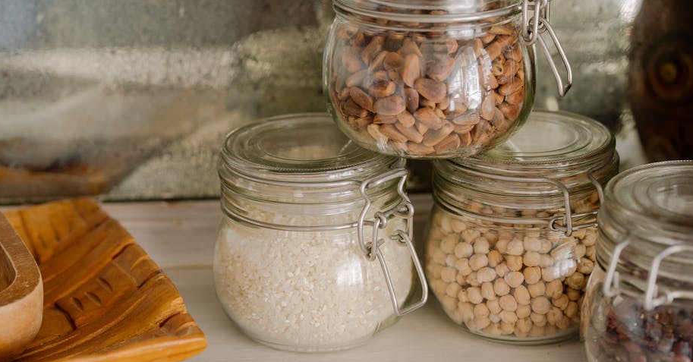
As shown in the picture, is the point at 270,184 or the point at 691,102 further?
the point at 691,102

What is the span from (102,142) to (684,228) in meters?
0.57

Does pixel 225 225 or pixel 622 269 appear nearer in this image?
pixel 622 269

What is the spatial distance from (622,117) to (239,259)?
1.39 feet

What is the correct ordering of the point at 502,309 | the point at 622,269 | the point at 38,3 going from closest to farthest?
1. the point at 622,269
2. the point at 502,309
3. the point at 38,3

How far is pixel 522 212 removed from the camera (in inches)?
26.0

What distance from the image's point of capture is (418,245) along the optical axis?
837mm

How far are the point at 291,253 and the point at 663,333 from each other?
0.88 ft

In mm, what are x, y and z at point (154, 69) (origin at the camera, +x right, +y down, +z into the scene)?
(-186, -108, 836)

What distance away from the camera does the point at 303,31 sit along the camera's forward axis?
0.82 m

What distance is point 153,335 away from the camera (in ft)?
2.03

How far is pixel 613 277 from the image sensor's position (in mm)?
565

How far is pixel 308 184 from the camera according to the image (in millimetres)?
645

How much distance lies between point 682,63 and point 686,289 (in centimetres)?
37

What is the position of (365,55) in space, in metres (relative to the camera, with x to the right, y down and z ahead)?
(0.01, -0.09, 0.61)

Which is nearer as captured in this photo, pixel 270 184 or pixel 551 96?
pixel 270 184

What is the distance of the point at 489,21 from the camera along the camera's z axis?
2.02 ft

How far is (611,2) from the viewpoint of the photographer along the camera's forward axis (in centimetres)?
81

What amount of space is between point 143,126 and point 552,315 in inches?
17.3

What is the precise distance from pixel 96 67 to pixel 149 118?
0.07 meters

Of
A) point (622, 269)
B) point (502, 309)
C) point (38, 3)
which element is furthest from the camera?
point (38, 3)

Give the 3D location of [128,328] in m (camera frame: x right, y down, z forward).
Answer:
(-0.16, 0.11, 0.65)

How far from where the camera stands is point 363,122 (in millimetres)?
622
